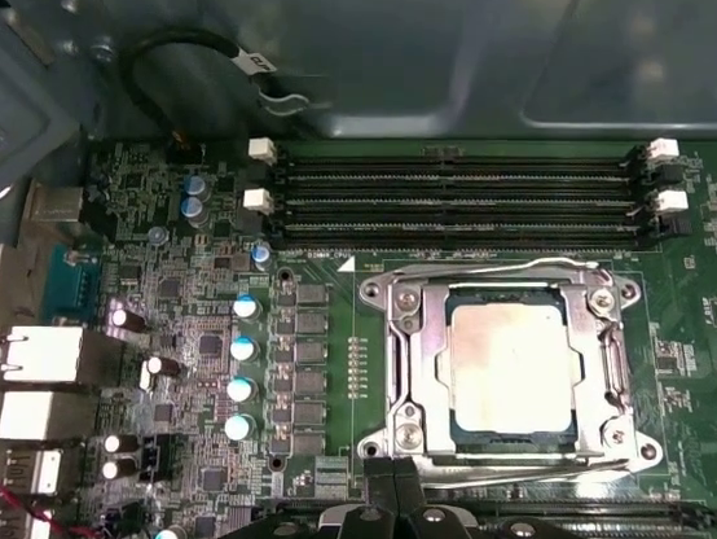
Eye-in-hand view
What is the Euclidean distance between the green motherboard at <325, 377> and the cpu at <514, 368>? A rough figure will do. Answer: about 6 centimeters
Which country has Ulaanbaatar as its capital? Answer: Ulaanbaatar is the capital of Mongolia.
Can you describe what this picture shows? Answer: It shows the inside of a computer case from above, with a green circuit board, a processor held in a metal frame, memory slots and a gripper at the bottom edge.
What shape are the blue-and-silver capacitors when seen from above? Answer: They look round, like the tops of small cylinders.
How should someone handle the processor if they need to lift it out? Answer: Release the retention frame first, then hold the processor by its edges without touching the contacts underneath.
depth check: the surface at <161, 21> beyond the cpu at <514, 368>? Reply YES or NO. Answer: NO
